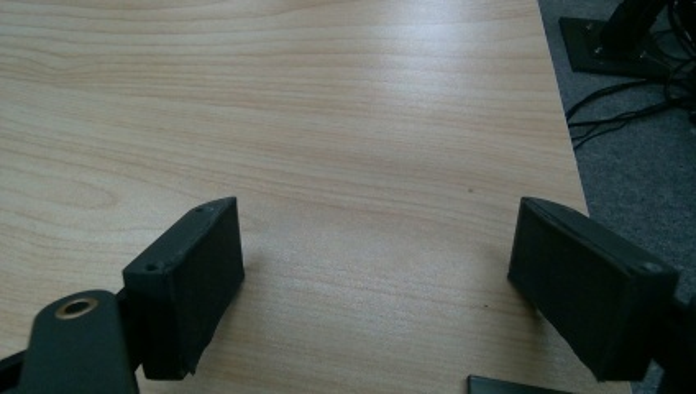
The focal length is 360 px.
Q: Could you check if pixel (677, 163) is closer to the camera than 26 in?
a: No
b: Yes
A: a
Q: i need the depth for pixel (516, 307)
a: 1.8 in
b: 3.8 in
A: b
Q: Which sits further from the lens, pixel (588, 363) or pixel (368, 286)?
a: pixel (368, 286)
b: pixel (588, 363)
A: a
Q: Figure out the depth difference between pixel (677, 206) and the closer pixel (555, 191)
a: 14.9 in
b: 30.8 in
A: b
